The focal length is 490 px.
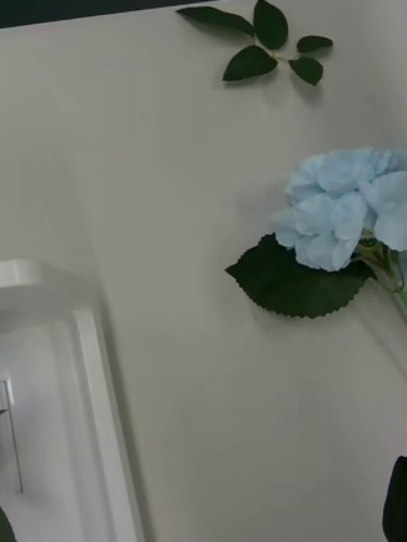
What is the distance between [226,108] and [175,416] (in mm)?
264

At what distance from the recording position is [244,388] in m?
0.389

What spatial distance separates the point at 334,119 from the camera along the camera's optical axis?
45.4 cm

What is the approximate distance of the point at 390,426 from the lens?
0.409 metres

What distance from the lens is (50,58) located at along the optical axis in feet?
1.331

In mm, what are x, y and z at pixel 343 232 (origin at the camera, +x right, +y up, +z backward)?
(92, 26, -329)

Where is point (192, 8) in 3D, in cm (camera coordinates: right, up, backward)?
(-1.0, 24.5, -43.8)

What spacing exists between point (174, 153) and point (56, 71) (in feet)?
0.409

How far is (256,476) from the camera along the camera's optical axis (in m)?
0.379

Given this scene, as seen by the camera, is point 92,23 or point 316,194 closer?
point 316,194

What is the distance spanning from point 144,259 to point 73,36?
0.212m

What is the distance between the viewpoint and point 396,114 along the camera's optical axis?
1.543 feet

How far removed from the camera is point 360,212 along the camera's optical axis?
32.7cm

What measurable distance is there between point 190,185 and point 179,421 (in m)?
0.187

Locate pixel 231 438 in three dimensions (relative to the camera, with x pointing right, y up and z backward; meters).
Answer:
(0.020, -0.125, -0.380)

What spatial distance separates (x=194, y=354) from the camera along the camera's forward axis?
38.6cm

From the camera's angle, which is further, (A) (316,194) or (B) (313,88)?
(B) (313,88)

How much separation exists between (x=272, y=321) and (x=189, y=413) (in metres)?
0.097

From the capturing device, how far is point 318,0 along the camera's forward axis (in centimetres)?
47.9

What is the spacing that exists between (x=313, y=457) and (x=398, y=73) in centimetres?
36.6
